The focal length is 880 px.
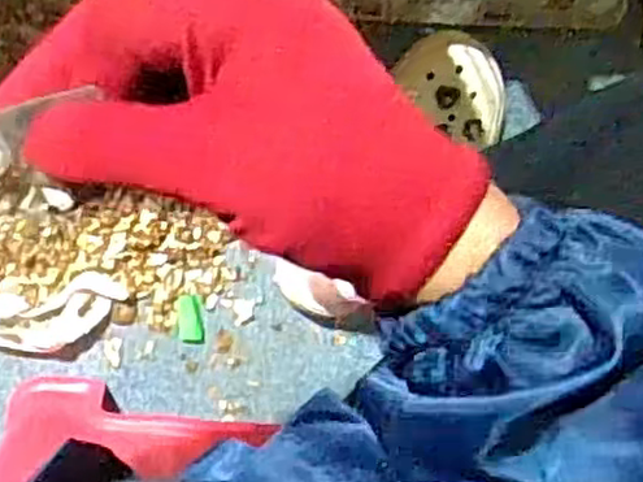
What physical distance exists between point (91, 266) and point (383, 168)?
0.553 m

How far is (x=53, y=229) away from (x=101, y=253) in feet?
0.142

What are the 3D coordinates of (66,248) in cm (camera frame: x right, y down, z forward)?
(-21.2, 0.7, 73.5)

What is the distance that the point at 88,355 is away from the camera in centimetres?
77.8

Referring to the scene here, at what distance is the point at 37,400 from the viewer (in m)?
0.748

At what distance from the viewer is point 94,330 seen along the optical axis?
760 millimetres

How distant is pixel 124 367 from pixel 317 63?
1.949 feet

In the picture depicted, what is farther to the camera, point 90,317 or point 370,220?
point 90,317

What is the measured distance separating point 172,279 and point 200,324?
4.8 centimetres

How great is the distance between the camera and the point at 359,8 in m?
0.762

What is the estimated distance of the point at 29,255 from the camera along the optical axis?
2.414 feet

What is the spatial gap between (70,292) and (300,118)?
1.838ft

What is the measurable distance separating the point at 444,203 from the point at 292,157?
0.042m

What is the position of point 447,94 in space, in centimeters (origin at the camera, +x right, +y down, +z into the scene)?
(10.2, -11.9, 71.7)

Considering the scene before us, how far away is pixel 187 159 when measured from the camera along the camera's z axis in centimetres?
23.9

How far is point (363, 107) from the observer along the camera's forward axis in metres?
0.235

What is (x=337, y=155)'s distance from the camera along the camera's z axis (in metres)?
0.234

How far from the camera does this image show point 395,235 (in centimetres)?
23.5

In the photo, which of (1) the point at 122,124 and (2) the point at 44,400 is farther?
(2) the point at 44,400

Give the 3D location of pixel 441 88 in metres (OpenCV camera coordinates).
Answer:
(0.097, -0.123, 0.717)
